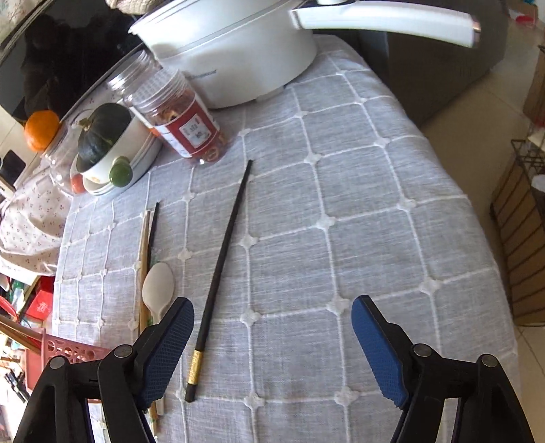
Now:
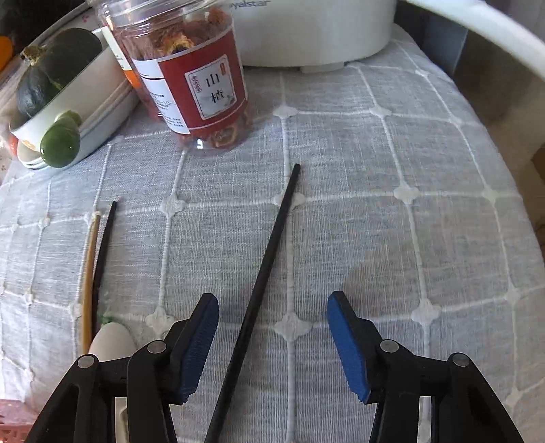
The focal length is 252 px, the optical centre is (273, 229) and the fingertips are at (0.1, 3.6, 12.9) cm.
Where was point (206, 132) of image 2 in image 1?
[200, 154]
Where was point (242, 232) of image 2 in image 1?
[224, 200]
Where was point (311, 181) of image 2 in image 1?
[257, 167]
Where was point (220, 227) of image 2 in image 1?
[213, 201]
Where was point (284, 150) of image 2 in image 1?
[244, 153]
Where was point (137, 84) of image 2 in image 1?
[158, 135]
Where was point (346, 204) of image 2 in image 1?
[276, 174]
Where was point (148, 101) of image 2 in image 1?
[166, 143]
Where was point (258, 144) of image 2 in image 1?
[231, 154]
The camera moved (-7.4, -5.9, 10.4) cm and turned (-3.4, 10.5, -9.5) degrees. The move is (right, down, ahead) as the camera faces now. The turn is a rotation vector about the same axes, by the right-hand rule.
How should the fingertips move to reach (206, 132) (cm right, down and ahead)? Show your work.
In image 1: (200, 154)
Lens distortion: too large to triangulate
Depth ≈ 14.2 cm
Right of the camera ≈ -4.1 cm
Down from the camera ≈ -5.9 cm
From the fingertips = (right, down, depth) - fingertips = (-4.1, -5.9, 14.2) - (0.1, 3.6, 12.9) = (-4.2, -9.5, 1.3) cm
Between the fingers? no
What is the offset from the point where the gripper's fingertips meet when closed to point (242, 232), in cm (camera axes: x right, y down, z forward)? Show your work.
In image 1: (224, 200)
Lens distortion: small
With the camera's turn undone = (224, 200) rotated by (3.4, -10.5, 9.5) degrees = (180, 171)
Disparity in x = 180 - 242 = -62 px
Pixels from centre = 180 - 273 = -93 px
Depth = (focal length · move right - pixels from centre · move ahead) / disparity = (252 · (-7.4) - (-93) · 10.4) / (-62) = (-1864.8 - (-967.2)) / (-62) = -897.6 / (-62) = 14.5 cm
Right of the camera = (x - centre x) · depth / focal length = (242 - 273) · 14.5 / 252 = -1.8 cm
Down from the camera = (y - centre y) · depth / focal length = (232 - 229) · 14.5 / 252 = 0.2 cm
From the fingertips = (right, down, depth) - fingertips = (-1.8, 0.2, 14.5) - (0.1, 3.6, 12.9) = (-1.9, -3.4, 1.6) cm
Between the fingers? no
